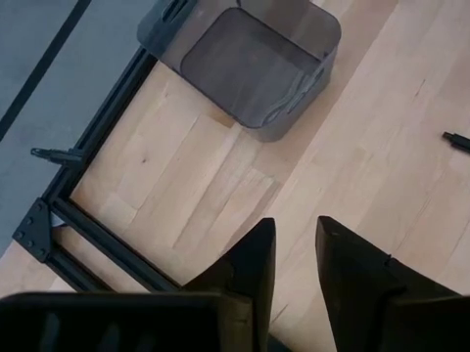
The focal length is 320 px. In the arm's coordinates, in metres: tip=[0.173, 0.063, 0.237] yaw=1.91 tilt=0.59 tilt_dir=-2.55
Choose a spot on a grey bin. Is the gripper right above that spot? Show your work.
Grey bin: pixel (250, 49)
Where the gripper would land: (312, 245)
Offset right in the picture ≈ -0.069 m
Offset up in the picture ≈ 0.245 m
Picture right, in the arm's axes = (cos(yaw), sin(yaw)) = (cos(1.91), sin(1.91)) = (-0.333, 0.943)
Picture up, in the arm's axes = (-sin(yaw), cos(yaw)) = (-0.943, -0.333)
Move = offset right * picture right + offset up * picture up = -0.069 * (-0.333, 0.943) + 0.245 * (-0.943, -0.333) = (-0.208, -0.147) m
Target = tip + move = (0.173, 0.063) + (-0.208, -0.147) = (-0.035, -0.084) m
Length of the move = sqrt((-0.208)^2 + (-0.147)^2) = 0.255 m
Lined up (within 0.02 m)? 0.255 >= 0.02, so no
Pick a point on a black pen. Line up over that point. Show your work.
Black pen: pixel (461, 143)
Where the gripper would land: (312, 245)
Offset right in the picture ≈ 0.159 m
Offset up in the picture ≈ 0.103 m
Picture right, in the arm's axes = (cos(yaw), sin(yaw)) = (cos(1.91), sin(1.91)) = (-0.333, 0.943)
Picture up, in the arm's axes = (-sin(yaw), cos(yaw)) = (-0.943, -0.333)
Move = offset right * picture right + offset up * picture up = 0.159 * (-0.333, 0.943) + 0.103 * (-0.943, -0.333) = (-0.150, 0.116) m
Target = tip + move = (0.173, 0.063) + (-0.150, 0.116) = (0.023, 0.179) m
Length of the move = sqrt((-0.150)^2 + 0.116^2) = 0.190 m
Lined up already (within 0.02 m)? 0.190 >= 0.02, so no
